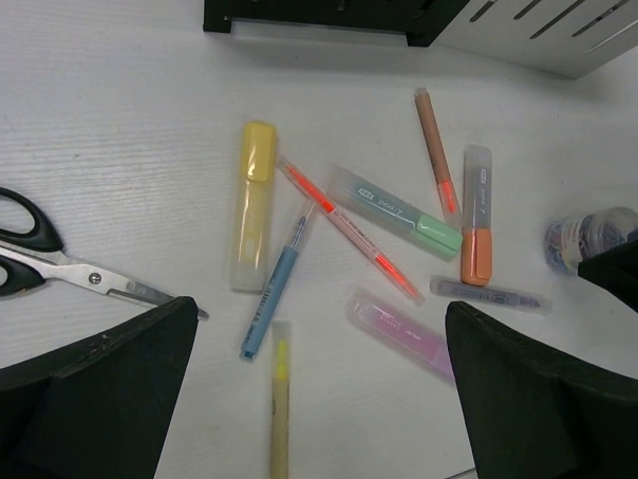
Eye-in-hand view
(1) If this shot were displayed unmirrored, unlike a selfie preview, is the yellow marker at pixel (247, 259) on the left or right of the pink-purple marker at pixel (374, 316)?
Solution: left
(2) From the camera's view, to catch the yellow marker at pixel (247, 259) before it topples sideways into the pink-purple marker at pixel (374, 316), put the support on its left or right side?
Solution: right
